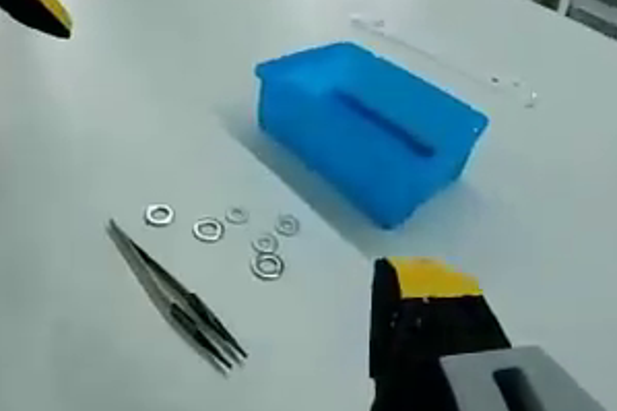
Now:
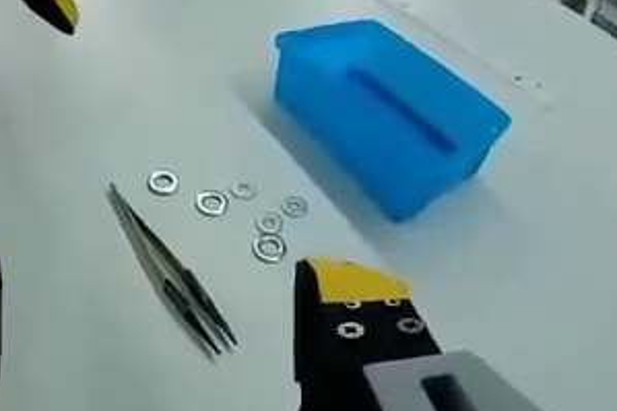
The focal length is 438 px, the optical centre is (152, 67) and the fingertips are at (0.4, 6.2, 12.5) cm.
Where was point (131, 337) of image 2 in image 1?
[143, 360]
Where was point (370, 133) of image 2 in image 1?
[354, 147]
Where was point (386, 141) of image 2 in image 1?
[370, 153]
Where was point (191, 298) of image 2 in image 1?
[198, 319]
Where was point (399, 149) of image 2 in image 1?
[383, 161]
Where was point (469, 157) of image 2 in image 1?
[452, 161]
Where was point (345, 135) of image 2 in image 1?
[330, 153]
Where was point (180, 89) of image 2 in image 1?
[167, 125]
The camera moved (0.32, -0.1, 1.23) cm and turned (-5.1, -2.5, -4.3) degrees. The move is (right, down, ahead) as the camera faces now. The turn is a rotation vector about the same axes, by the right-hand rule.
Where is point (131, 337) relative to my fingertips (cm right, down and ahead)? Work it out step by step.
Match in image 1: (143, 360)
Lens distortion: too large to triangulate
Estimated depth ≈ 17.7 cm
Right of the camera ≈ -1.0 cm
Down from the camera ≈ 12.7 cm
From the fingertips = (right, down, depth) - fingertips = (-1.0, 12.7, 17.7) - (0.4, 6.2, 12.5) = (-1.4, 6.5, 5.2) cm
Would the fingertips close on that exact spot? no
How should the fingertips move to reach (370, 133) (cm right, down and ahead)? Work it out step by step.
Match in image 1: (354, 147)
Lens distortion: too large to triangulate
Estimated depth ≈ 24.8 cm
Right of the camera ≈ 13.6 cm
Down from the camera ≈ 4.1 cm
From the fingertips = (right, down, depth) - fingertips = (13.6, 4.1, 24.8) - (0.4, 6.2, 12.5) = (13.2, -2.1, 12.3) cm
Would the fingertips close on that exact spot? no
